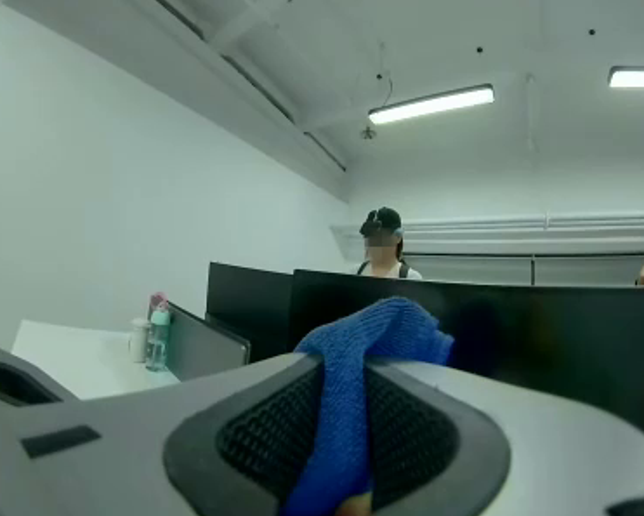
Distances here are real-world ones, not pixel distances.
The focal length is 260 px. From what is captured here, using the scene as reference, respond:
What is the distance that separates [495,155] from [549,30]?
1601 mm

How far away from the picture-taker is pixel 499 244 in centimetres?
280.2

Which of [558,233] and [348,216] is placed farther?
[348,216]

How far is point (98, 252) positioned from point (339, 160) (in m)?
3.402

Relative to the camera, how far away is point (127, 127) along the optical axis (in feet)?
5.483

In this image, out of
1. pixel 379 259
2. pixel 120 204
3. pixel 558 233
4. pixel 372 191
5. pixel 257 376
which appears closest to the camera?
pixel 257 376

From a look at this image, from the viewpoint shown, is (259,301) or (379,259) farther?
(379,259)

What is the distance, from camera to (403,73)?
230.1 cm

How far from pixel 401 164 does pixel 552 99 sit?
2.113 meters

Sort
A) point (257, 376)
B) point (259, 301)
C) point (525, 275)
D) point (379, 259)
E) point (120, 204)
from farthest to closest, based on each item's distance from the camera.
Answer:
point (525, 275) > point (120, 204) > point (379, 259) > point (259, 301) > point (257, 376)

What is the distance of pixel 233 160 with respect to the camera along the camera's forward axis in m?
2.494

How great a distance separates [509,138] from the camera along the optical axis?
2610 millimetres

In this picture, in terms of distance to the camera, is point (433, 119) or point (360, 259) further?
point (360, 259)

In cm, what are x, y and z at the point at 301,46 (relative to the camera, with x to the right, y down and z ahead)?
(-25.1, -214.9, 219.2)

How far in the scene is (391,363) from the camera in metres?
0.098

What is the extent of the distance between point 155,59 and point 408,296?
287.8cm

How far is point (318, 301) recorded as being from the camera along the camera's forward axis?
0.402 meters

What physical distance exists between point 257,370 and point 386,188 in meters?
3.841

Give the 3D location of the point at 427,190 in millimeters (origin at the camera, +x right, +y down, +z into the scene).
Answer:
(1413, -892, 3254)

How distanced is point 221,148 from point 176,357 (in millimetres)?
2079

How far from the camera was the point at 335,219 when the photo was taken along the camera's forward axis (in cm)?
383.3

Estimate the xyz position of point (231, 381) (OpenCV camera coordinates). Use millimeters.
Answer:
(-30, 41, 82)

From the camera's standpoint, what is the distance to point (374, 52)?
2133 mm
